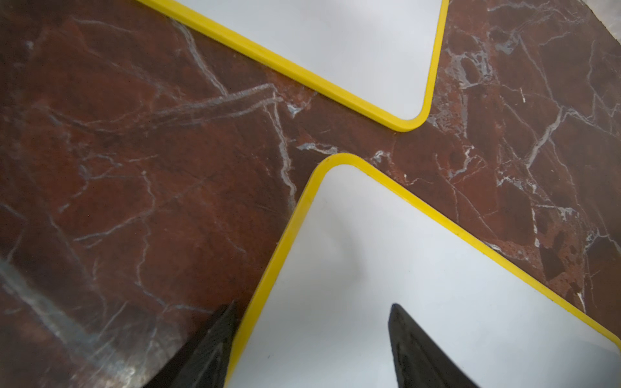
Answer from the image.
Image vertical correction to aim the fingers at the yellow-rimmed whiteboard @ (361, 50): Up.
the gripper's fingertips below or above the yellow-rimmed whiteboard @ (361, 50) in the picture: Below.
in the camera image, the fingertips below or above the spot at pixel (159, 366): Above.
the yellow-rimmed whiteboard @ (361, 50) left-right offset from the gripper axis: Right: 31 millimetres.
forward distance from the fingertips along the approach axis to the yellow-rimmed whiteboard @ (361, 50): 91 millimetres.
